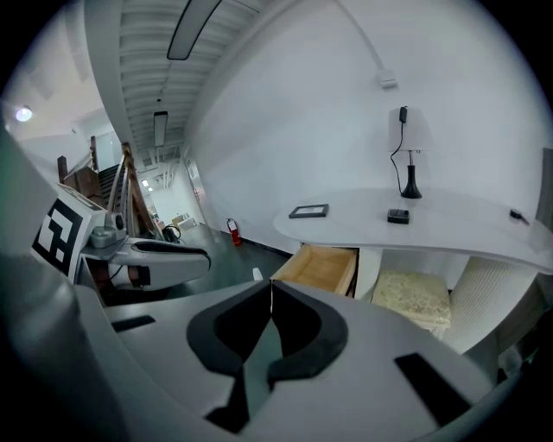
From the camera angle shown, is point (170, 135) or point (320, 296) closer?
point (320, 296)

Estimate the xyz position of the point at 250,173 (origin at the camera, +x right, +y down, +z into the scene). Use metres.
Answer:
(-0.272, -0.491, 1.353)

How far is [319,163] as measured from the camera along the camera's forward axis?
829 millimetres

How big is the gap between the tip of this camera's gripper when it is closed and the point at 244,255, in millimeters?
1800

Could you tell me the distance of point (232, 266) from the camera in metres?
1.625

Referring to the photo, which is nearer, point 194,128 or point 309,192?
point 309,192

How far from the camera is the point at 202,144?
6.172 feet

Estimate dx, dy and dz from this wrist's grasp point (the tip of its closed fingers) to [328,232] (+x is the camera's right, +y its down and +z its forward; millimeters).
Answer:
(166, -11, 266)

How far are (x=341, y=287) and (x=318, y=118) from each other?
0.917 meters

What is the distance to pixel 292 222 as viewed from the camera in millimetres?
514

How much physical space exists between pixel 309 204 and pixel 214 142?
1.718 metres

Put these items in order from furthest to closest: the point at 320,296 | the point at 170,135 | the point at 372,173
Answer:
1. the point at 170,135
2. the point at 372,173
3. the point at 320,296

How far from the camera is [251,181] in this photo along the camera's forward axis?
4.559 ft

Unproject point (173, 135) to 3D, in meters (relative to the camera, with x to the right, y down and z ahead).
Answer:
(-2.360, -1.913, 2.262)

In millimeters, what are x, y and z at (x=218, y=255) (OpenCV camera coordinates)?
(-935, 600, 1996)

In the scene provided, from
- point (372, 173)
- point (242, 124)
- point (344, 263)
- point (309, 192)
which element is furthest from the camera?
point (242, 124)

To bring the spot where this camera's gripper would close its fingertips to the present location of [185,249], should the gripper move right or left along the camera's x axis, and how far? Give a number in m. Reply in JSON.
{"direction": "left", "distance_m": 0.106}

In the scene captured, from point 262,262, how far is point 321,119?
1529 millimetres

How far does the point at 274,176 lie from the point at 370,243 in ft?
3.305

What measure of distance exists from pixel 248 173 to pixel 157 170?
4.598 metres

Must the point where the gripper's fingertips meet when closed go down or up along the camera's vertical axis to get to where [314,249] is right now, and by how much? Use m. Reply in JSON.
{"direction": "down", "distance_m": 0.086}

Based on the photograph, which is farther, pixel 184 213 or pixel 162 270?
pixel 184 213

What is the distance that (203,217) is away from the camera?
346.4 centimetres

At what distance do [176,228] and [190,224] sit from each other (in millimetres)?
1212

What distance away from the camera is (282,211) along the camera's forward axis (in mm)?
657

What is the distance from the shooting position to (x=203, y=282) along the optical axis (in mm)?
1426

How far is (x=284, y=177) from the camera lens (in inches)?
42.24
